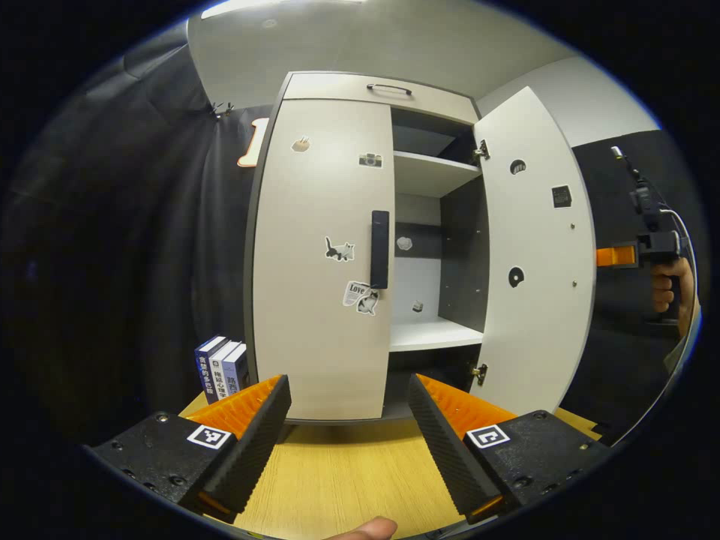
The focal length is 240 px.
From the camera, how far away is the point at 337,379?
0.399m

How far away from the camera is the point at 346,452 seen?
1.261 ft

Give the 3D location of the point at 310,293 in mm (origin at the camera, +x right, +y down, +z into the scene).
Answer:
(-83, 45, 389)

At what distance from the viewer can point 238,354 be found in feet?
1.575

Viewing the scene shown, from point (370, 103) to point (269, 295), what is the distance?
0.510 metres

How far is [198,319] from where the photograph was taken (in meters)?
0.738

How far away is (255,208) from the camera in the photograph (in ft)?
1.210

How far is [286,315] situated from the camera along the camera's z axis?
14.99 inches

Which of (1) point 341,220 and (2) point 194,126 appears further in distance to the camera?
(2) point 194,126

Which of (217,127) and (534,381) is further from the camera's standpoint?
(217,127)

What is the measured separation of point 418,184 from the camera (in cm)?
61.2

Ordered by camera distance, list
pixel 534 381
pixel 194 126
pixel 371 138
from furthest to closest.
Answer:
pixel 194 126, pixel 371 138, pixel 534 381

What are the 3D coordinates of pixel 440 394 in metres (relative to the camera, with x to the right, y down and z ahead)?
(0.046, 0.078, 0.112)

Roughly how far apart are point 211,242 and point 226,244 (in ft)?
0.209

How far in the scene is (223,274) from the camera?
0.770m

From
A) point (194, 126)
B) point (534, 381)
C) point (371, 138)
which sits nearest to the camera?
point (534, 381)

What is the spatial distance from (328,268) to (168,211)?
0.608 m

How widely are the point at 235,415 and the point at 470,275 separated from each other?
59.2 centimetres

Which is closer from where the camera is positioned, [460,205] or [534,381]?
[534,381]

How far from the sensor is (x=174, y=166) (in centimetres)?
53.0

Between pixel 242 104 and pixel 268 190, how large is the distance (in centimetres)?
92.2

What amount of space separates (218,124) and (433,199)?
0.991 m

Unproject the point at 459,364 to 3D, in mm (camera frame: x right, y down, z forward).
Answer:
(270, 285, 561)
